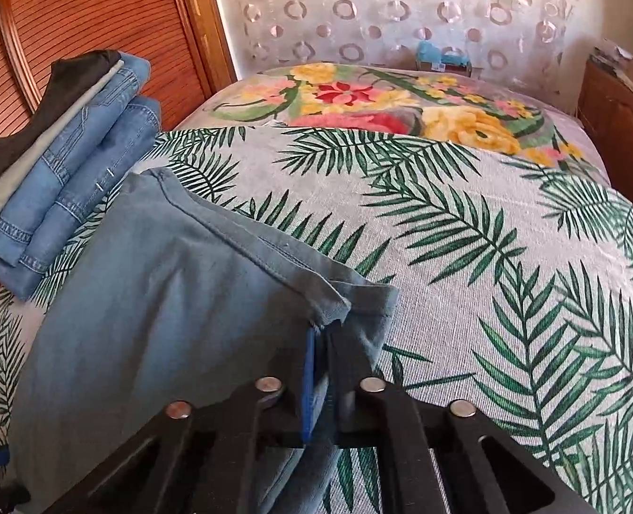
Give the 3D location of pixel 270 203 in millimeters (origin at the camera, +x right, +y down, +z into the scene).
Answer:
(-31, -36, 193)

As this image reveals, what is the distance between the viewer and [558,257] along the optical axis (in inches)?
5.28

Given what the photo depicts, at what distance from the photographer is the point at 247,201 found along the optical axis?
7.82 inches

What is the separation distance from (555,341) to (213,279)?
18.4 cm

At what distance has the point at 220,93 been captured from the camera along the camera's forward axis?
3.318ft

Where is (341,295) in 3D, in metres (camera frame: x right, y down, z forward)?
(0.011, 0.018, 0.132)

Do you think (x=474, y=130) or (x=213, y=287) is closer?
(x=213, y=287)

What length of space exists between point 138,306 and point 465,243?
19.1cm

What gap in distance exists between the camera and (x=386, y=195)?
0.601 ft

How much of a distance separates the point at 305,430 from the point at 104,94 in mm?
342

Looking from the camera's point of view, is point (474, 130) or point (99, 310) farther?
point (474, 130)

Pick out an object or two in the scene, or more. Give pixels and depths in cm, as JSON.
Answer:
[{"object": "flowered blanket", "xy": [397, 102], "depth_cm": 81.5}, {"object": "bed", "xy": [486, 234], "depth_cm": 15.3}]

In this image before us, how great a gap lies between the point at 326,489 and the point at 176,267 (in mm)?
139

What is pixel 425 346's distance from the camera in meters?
0.122

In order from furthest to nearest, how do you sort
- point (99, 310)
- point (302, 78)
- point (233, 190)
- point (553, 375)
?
point (302, 78) → point (233, 190) → point (99, 310) → point (553, 375)

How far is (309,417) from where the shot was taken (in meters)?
0.069

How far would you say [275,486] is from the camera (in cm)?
8.7

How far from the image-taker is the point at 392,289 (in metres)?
0.133
